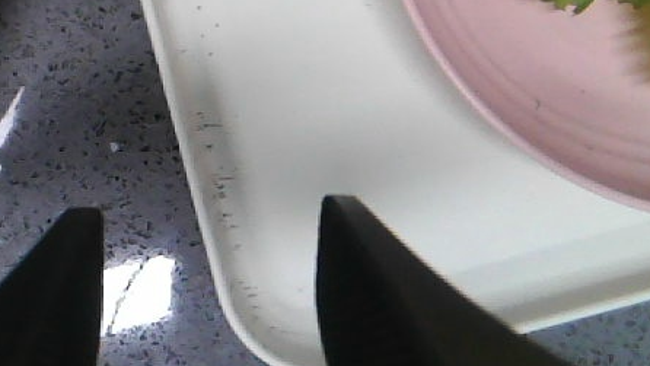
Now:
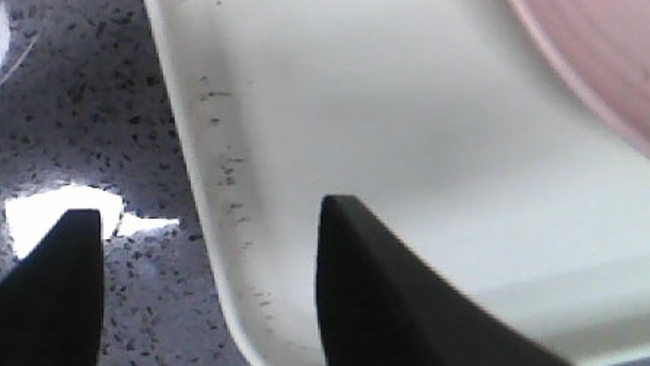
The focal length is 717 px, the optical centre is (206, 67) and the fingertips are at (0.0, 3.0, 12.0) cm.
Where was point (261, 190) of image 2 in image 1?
[247, 201]
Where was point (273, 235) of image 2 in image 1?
[257, 239]
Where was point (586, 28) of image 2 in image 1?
[488, 67]
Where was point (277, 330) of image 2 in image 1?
[262, 317]
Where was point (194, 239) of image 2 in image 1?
[194, 245]
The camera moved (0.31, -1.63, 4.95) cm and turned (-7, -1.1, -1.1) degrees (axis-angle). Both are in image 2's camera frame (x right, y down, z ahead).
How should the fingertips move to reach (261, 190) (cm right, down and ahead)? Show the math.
In image 1: (247, 201)
Lens distortion: small
With the camera's turn undone = (247, 201) rotated by (7, 1.1, 1.1) degrees = (258, 113)
Parallax in y = 113 − 190 = -77 px
Pixels from centre = 113 − 67 = 46 px
Depth = (focal length × move down − pixels from centre × move ahead) ÷ parallax = (717 × (-1.63) − 46 × 4.95) ÷ (-77) = (-1168.71 − 227.7) ÷ (-77) = -1396.41 ÷ (-77) = 18.1 cm
Right of the camera = (x − centre x) × depth ÷ focal length = (261 − 206) × 18.1 ÷ 717 = 1.4 cm
Down from the camera = (y − centre y) × depth ÷ focal length = (190 − 67) × 18.1 ÷ 717 = 3.1 cm
Offset = (right, down, depth) − fingertips = (1.4, 3.1, 18.1) − (0.0, 3.0, 12.0) = (1.4, 0.1, 6.1) cm
If I closed now, would that point be between the fingertips? no
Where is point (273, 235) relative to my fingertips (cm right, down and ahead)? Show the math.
In image 1: (257, 239)
Lens distortion: small
With the camera's turn undone = (257, 239) rotated by (7, 1.1, 1.1) degrees = (267, 150)
Parallax in y = 150 − 235 = -85 px
Pixels from centre = 150 − 67 = 83 px
Depth = (focal length × move down − pixels from centre × move ahead) ÷ parallax = (717 × (-1.63) − 83 × 4.95) ÷ (-85) = (-1168.71 − 410.85) ÷ (-85) = -1579.56 ÷ (-85) = 18.6 cm
Right of the camera = (x − centre x) × depth ÷ focal length = (273 − 206) × 18.6 ÷ 717 = 1.7 cm
Down from the camera = (y − centre y) × depth ÷ focal length = (235 − 67) × 18.6 ÷ 717 = 4.4 cm
Offset = (right, down, depth) − fingertips = (1.7, 4.4, 18.6) − (0.0, 3.0, 12.0) = (1.7, 1.4, 6.6) cm
If I closed now, would that point be between the fingertips? no
